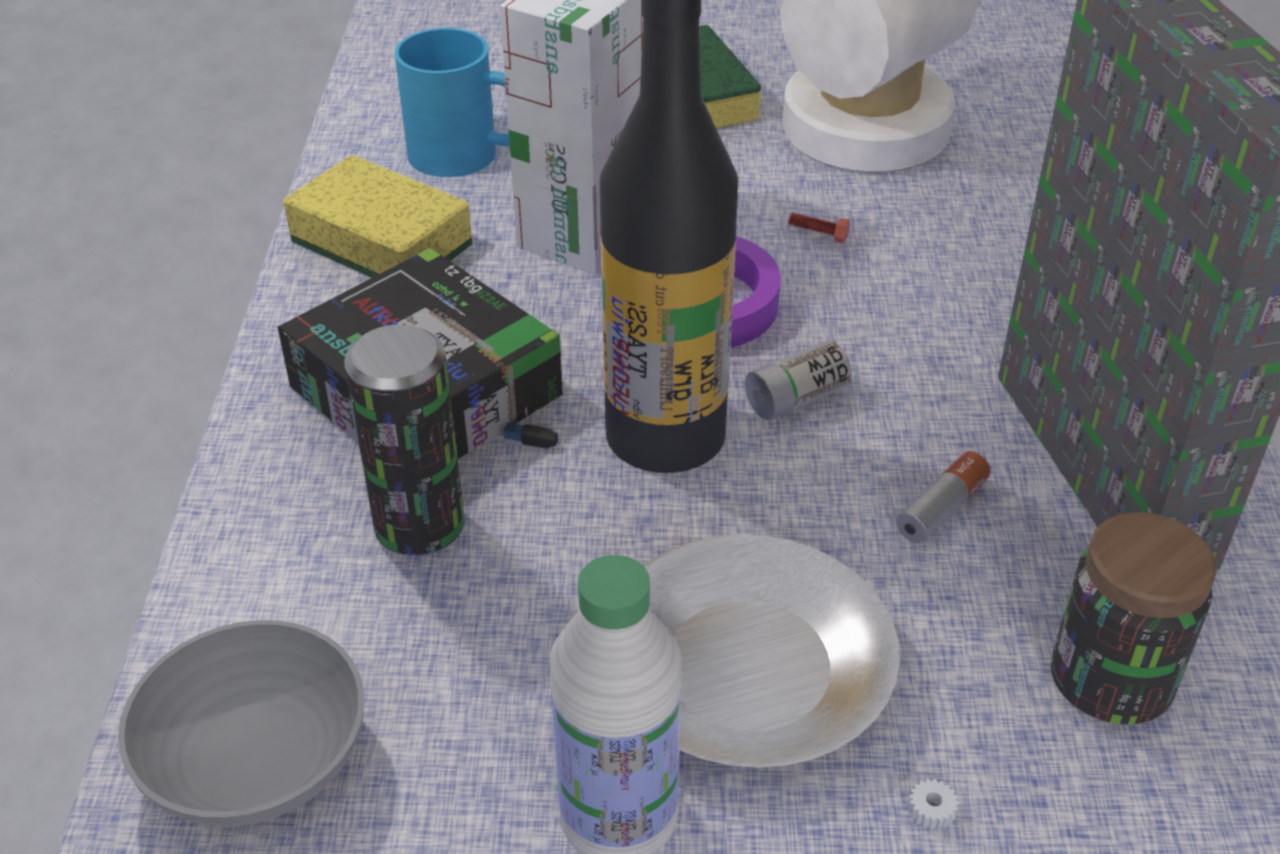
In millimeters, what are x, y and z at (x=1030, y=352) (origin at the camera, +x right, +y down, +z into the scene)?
(241, -46, 919)

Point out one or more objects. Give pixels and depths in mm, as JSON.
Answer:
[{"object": "sponge", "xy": [375, 217], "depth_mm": 1045}, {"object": "bowl", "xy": [242, 722], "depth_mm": 765}]

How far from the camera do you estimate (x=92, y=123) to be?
2429 millimetres

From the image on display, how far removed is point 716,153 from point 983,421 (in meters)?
0.28

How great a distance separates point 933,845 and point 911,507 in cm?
21.0

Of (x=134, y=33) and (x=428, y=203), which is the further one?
(x=134, y=33)

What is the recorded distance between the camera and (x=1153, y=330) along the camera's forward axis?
774mm

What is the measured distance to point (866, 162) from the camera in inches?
45.07

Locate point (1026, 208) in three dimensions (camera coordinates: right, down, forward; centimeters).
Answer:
(29.1, -16.4, 111.8)

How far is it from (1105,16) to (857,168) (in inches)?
15.28

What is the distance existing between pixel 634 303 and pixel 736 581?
0.17 meters

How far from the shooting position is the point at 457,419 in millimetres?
896

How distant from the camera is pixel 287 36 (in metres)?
2.65

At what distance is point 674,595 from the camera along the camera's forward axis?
2.690ft

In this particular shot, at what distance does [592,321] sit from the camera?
3.340 feet

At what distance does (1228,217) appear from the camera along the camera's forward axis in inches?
27.30

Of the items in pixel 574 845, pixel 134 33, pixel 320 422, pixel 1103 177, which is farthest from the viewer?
pixel 134 33

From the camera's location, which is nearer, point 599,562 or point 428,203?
point 599,562
